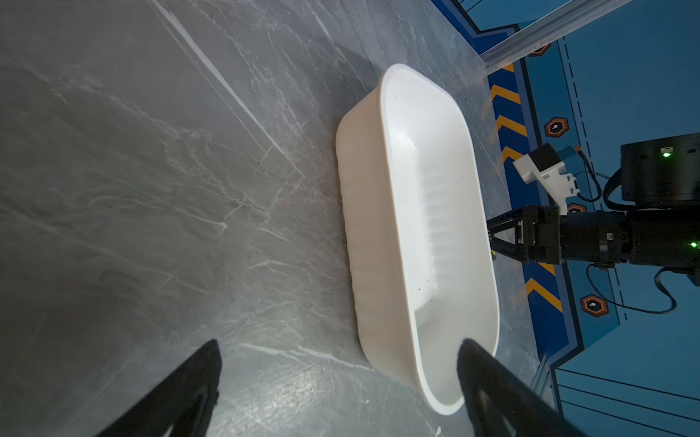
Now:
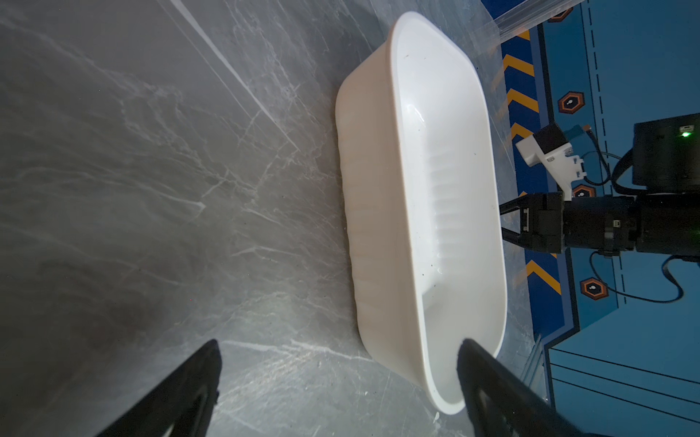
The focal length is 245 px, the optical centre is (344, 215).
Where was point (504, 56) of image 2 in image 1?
[492, 86]
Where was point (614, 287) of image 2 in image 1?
[613, 300]
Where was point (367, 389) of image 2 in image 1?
[368, 397]
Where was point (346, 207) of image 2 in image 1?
[346, 226]
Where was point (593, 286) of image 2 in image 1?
[593, 303]
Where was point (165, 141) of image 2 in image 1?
[197, 173]
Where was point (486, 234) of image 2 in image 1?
[476, 249]
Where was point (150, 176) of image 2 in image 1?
[184, 201]
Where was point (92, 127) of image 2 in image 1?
[143, 163]
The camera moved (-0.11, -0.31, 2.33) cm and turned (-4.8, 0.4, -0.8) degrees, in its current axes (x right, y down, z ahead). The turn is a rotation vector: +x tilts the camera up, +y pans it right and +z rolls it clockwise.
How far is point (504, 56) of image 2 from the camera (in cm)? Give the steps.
In image 1: (492, 86)
Lens distortion: small, but non-square pixels can throw off triangulation
Depth by eye ≈ 63.6 cm
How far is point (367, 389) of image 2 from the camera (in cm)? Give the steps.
In image 1: (368, 397)
Lens distortion: small, but non-square pixels can throw off triangulation
Depth by eye ≈ 19.2 cm
